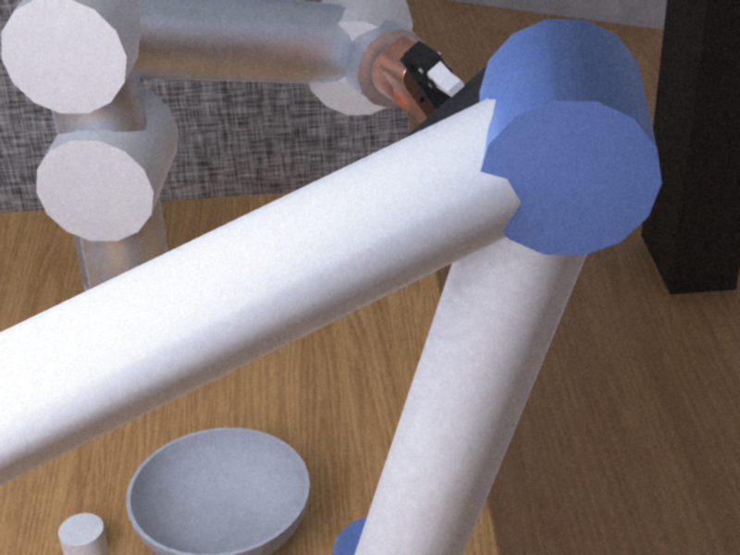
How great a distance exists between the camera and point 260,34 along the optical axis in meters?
0.998

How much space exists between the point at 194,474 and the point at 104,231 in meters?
0.199

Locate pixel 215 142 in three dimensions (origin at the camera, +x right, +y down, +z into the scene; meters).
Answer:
(-0.183, -0.159, 1.472)

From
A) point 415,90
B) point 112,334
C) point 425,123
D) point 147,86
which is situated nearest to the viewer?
point 112,334

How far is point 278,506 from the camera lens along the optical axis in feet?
3.052

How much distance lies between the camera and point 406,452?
0.625 m

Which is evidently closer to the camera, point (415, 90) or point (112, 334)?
point (112, 334)

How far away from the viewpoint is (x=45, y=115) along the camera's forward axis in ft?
4.702

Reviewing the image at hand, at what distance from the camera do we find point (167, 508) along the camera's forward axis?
3.052 feet

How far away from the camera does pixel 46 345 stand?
490mm

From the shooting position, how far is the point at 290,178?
59.37 inches

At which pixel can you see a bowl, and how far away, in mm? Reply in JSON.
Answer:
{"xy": [218, 494], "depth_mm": 949}

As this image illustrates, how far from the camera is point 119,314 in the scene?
492 millimetres

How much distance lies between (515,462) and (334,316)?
5.140 ft

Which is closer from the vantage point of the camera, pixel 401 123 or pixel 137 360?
pixel 137 360

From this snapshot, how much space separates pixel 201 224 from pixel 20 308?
0.681ft

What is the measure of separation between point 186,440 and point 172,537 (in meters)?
0.075

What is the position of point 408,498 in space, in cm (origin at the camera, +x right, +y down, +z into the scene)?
(2.0, 11.2, 63.4)
